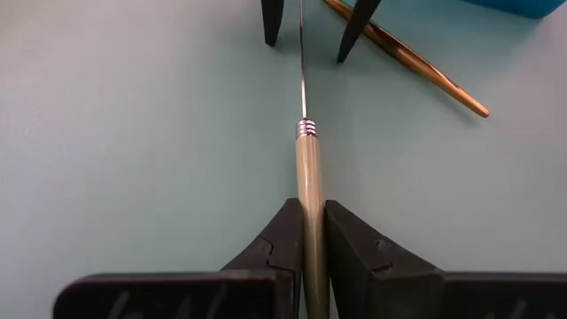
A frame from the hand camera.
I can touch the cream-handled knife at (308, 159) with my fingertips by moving 1 millimetre to the left, 18 millimetres up and 9 millimetres forward.
